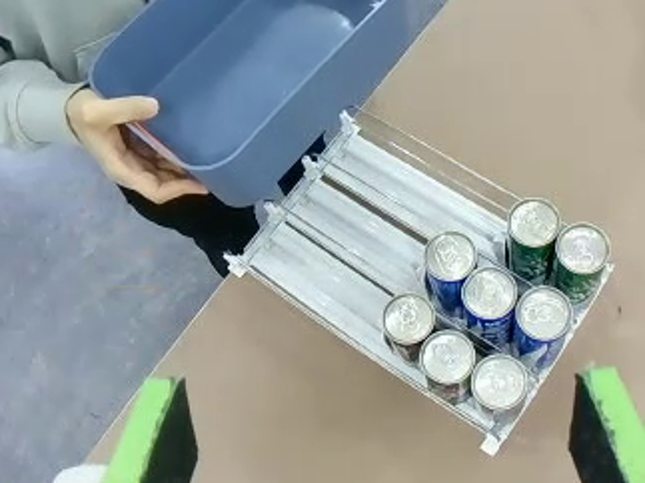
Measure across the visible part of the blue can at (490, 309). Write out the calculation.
True size ≈ 4.6 cm
Opposite edges: (464, 309), (514, 309)
Apparent size = 514 − 464 = 50 px
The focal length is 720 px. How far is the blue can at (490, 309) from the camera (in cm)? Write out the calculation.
Distance from the camera = focal length × true size / apparent size = 720 × 4.6 / 50 = 66.2 cm
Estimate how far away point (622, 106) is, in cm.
88.3
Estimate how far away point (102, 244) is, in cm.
191.3
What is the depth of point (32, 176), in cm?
205.9
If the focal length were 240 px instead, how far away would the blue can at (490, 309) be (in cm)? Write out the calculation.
Distance from the camera = focal length × true size / apparent size = 240 × 4.6 / 50 = 22.1 cm
